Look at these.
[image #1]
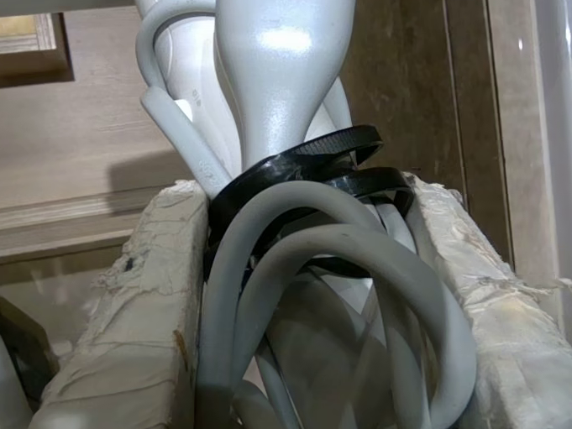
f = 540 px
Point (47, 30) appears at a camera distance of 0.567 m.
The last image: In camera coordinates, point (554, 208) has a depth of 0.442 m.
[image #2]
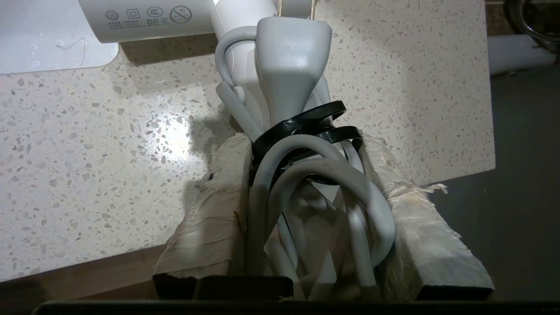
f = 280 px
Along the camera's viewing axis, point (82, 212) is 0.203 m out.
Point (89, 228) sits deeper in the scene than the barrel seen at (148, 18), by 0.041 m.
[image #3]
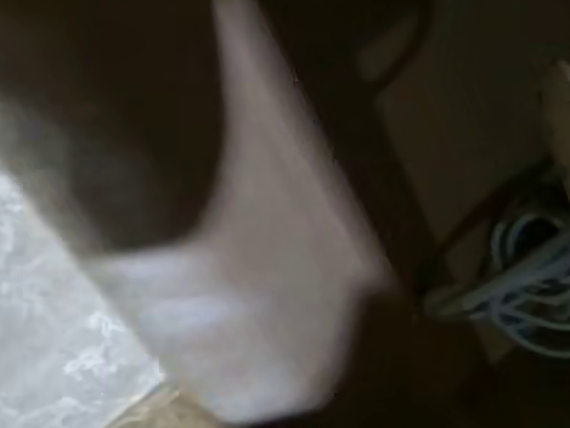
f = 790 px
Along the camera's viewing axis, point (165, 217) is 0.501 m out.
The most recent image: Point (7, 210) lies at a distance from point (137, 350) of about 0.145 m.
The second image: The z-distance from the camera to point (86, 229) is 0.204 m.
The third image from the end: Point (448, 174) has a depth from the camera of 0.522 m.
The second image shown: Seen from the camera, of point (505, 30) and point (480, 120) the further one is point (505, 30).
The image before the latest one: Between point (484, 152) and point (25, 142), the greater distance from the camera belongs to point (484, 152).
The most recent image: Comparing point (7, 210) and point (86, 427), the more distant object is point (86, 427).
